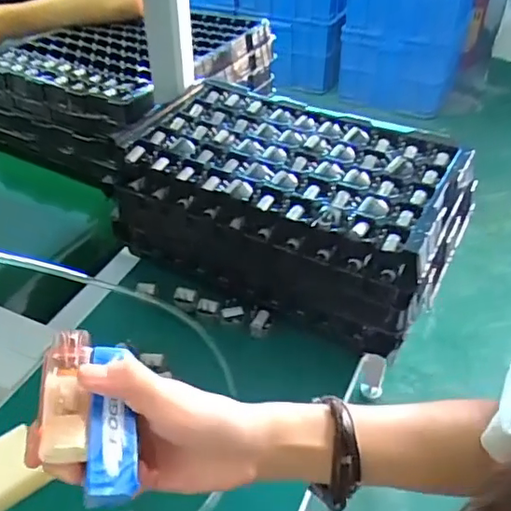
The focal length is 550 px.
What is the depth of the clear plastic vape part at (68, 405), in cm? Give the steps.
Opposite edges: (69, 330), (60, 464)
Actual size: about 7.1 cm
Size in the image = sqrt((69 - 60)^2 + (464 - 330)^2) = 134 px
Distance from the camera = focal length * actual size / size in the image = 550 * 7.1 / 134 = 29.1 cm
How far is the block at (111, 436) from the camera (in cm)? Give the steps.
Opposite edges: (111, 346), (111, 507)
Actual size: about 8.2 cm
Size in the image = 507 - 346 = 161 px
Distance from the camera = focal length * actual size / size in the image = 550 * 8.2 / 161 = 28.0 cm
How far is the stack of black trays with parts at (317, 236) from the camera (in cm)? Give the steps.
Opposite edges: (117, 138), (445, 272)
Actual size: about 40.6 cm
Size in the image = sqrt((445 - 117)^2 + (272 - 138)^2) = 354 px
Distance from the camera = focal length * actual size / size in the image = 550 * 40.6 / 354 = 63.1 cm
